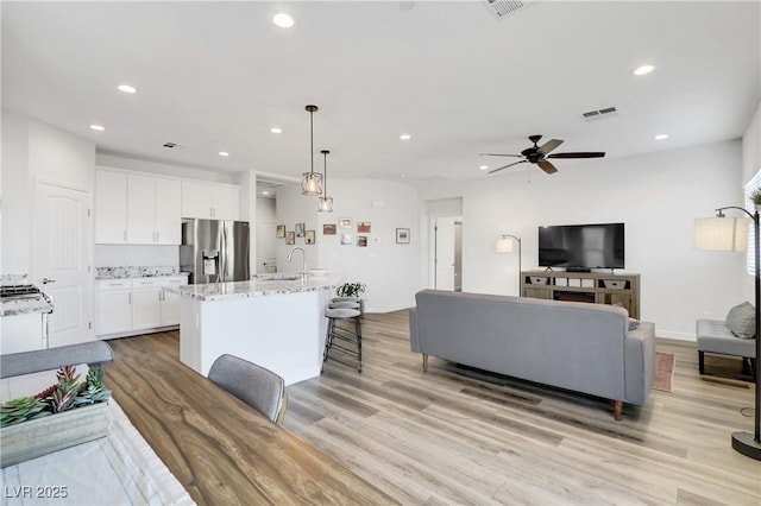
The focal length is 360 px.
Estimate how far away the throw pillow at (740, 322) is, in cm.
350.8
